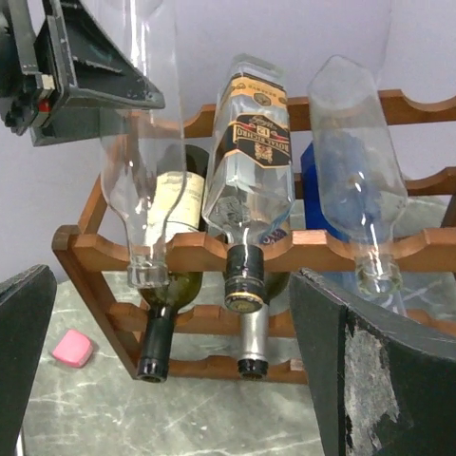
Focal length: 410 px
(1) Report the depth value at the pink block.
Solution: 56.5 cm, roughly.
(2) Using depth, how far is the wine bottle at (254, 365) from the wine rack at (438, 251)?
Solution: Close to 17.9 cm.
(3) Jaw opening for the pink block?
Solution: It measures about 4.8 cm.
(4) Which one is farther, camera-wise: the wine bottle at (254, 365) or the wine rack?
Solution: The wine bottle is deeper.
